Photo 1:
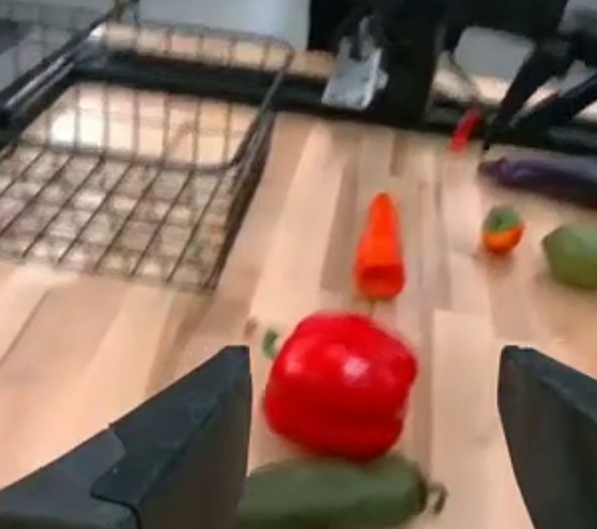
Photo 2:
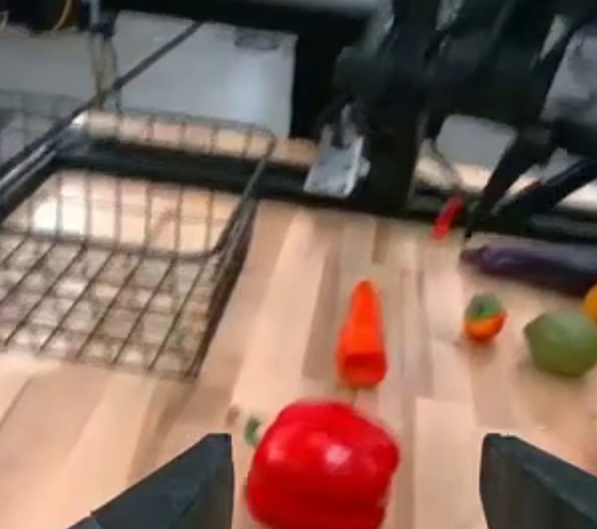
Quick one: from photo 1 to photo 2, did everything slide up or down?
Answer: Down
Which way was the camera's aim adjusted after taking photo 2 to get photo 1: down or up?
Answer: Down
